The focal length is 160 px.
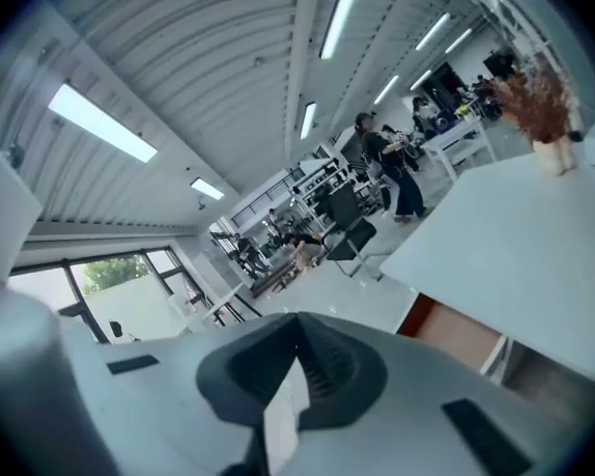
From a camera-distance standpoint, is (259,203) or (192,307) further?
(259,203)

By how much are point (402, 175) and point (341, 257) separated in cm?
136.1

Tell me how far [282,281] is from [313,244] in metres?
1.103

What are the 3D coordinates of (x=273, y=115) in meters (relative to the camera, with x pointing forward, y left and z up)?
(2.570, 0.481, 2.378)

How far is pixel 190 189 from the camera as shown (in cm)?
277.6

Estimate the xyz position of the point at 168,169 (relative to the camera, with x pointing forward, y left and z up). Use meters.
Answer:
(1.973, 2.062, 1.081)

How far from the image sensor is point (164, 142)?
1.529 meters

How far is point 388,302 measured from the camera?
118.3cm

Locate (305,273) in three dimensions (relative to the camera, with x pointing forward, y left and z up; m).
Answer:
(3.331, -0.167, -0.761)

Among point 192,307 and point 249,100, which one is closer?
point 249,100

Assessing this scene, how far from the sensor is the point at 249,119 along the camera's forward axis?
7.557 ft

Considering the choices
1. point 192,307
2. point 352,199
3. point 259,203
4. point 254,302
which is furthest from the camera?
point 259,203

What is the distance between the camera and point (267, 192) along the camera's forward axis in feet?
16.246

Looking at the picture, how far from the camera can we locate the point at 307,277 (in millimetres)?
3041

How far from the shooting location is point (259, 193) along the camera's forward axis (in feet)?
16.183

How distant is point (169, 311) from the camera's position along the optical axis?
7.955 ft

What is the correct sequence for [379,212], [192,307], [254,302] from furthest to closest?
[254,302] > [379,212] > [192,307]

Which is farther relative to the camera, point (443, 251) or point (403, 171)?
point (403, 171)

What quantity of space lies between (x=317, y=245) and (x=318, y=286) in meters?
1.180

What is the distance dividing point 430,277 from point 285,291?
313.1cm

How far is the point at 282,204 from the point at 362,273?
3752 mm

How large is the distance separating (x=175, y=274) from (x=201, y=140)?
2995 millimetres

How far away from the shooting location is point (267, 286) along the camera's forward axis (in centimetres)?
436.0
